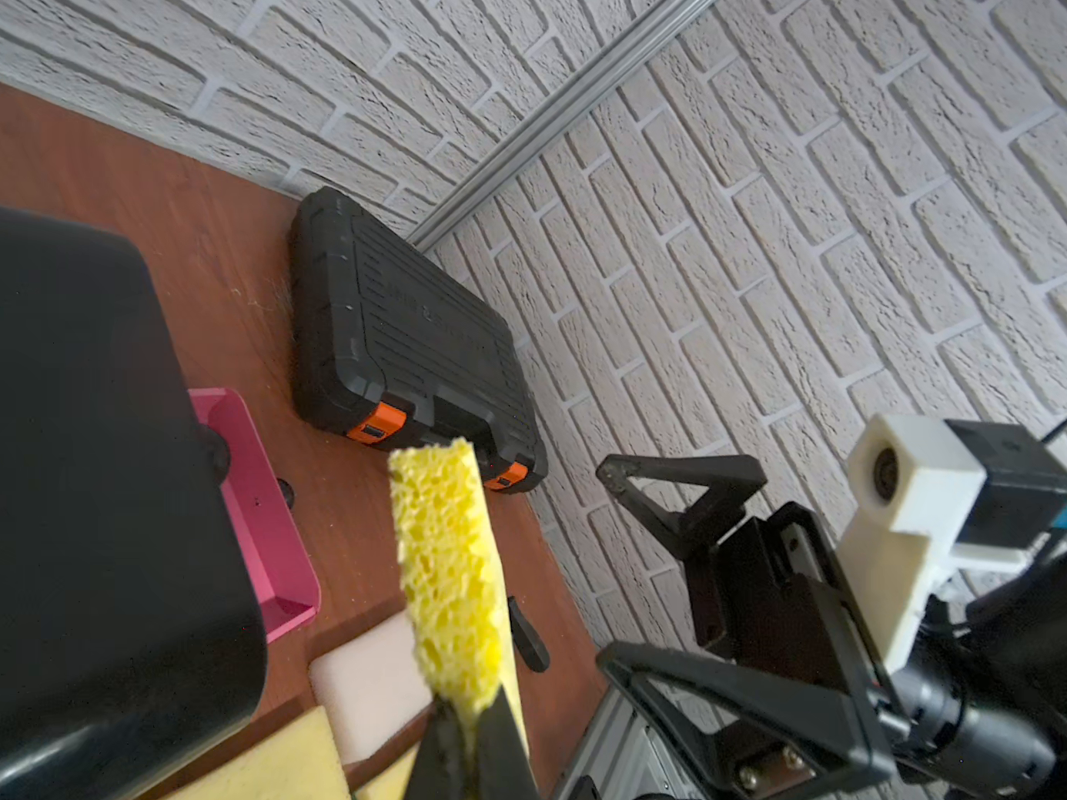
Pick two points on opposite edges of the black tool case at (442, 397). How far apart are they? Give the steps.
Real size ≈ 37.6 cm
Edges: (291, 280), (543, 476)
Size in the image = sqrt((543 - 291)^2 + (476 - 280)^2) = 319 px
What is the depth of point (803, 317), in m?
0.636
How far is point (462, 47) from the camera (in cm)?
61.9
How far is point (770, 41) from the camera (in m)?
0.646
